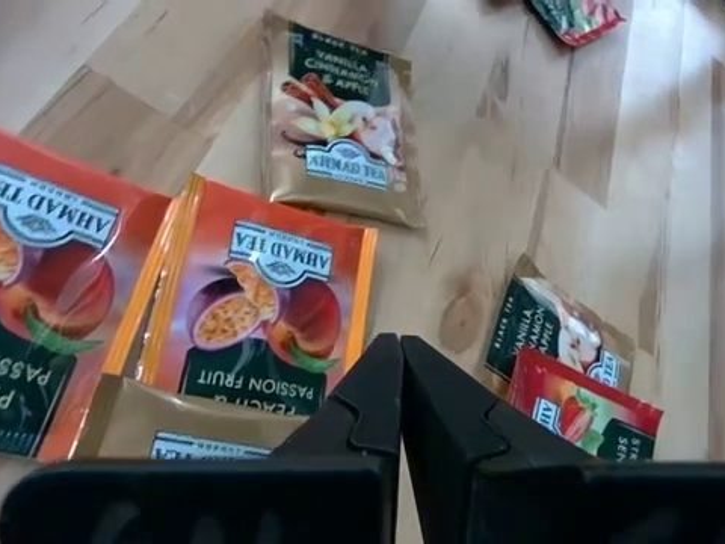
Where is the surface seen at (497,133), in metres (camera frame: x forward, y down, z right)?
(0.229, -0.065, 0.063)

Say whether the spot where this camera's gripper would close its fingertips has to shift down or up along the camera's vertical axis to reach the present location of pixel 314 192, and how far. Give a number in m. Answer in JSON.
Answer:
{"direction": "up", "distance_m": 0.047}

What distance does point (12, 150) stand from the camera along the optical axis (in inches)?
5.06

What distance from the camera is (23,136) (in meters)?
0.133

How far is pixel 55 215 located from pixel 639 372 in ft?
0.795

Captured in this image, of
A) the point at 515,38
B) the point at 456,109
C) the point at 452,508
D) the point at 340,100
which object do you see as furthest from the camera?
the point at 515,38

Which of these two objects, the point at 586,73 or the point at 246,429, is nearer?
the point at 246,429

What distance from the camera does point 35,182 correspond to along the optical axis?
0.419 feet

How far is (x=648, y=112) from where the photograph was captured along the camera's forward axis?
0.303 metres

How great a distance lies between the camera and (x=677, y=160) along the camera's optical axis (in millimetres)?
302

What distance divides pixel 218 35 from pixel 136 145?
0.054 m

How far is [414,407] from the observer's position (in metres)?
0.084

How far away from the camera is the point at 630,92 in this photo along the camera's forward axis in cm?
29.9

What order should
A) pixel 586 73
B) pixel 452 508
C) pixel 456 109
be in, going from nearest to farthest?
pixel 452 508, pixel 456 109, pixel 586 73

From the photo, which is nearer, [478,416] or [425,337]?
[478,416]

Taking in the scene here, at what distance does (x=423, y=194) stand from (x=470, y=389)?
128 millimetres

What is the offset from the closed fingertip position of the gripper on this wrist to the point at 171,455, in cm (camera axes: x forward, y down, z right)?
(1.2, 2.6, -5.8)

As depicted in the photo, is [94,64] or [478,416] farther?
[94,64]

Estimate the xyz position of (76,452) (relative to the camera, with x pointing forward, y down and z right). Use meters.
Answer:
(0.115, 0.043, -0.068)

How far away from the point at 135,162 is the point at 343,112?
0.077m

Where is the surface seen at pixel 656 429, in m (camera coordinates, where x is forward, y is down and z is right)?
(0.202, 0.066, 0.123)

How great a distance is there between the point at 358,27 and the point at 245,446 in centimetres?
16.9

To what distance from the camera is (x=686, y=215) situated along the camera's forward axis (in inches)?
11.37

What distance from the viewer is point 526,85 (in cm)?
25.0

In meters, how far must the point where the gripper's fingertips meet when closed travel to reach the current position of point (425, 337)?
0.070

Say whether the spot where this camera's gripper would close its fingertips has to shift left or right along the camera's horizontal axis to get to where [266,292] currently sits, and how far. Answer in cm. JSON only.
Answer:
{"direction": "left", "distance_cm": 3.9}

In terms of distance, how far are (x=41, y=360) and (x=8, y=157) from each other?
0.054m
